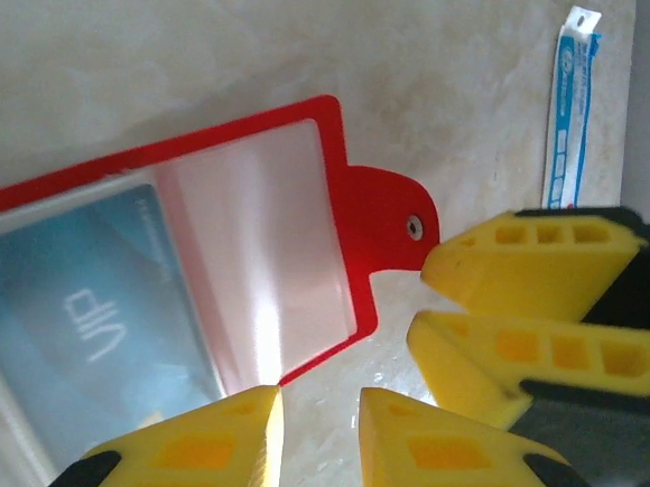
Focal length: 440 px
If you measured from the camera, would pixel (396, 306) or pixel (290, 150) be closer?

Pixel (290, 150).

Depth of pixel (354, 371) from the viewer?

0.235 m.

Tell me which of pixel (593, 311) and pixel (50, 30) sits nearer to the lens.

Pixel (50, 30).

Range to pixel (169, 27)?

0.139 m.

